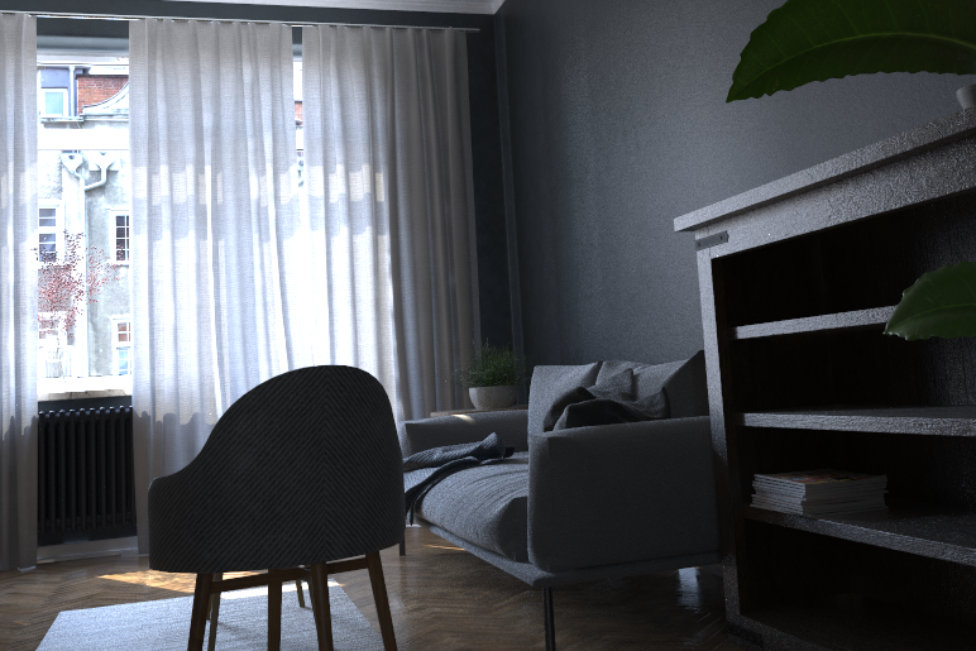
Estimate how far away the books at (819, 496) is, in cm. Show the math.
Endpoints: (753, 494), (884, 495)
Physical size: about 33.3 cm
Size in the image = sqrt((884 - 753)^2 + (495 - 494)^2) = 131 px
Focal length: about 1120 px
Distance from the camera = focal length * physical size / size in the image = 1120 * 33.3 / 131 = 284.7 cm
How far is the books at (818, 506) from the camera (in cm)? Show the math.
Endpoints: (752, 506), (885, 505)
Physical size: about 34.1 cm
Size in the image = sqrt((885 - 752)^2 + (506 - 505)^2) = 133 px
Distance from the camera = focal length * physical size / size in the image = 1120 * 34.1 / 133 = 287.2 cm
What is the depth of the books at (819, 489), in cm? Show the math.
Endpoints: (754, 489), (884, 491)
Physical size: about 33.2 cm
Size in the image = sqrt((884 - 754)^2 + (491 - 489)^2) = 130 px
Distance from the camera = focal length * physical size / size in the image = 1120 * 33.2 / 130 = 286.0 cm
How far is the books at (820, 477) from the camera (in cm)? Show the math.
Endpoints: (753, 478), (886, 477)
Physical size: about 33.7 cm
Size in the image = sqrt((886 - 753)^2 + (478 - 477)^2) = 133 px
Distance from the camera = focal length * physical size / size in the image = 1120 * 33.7 / 133 = 283.8 cm
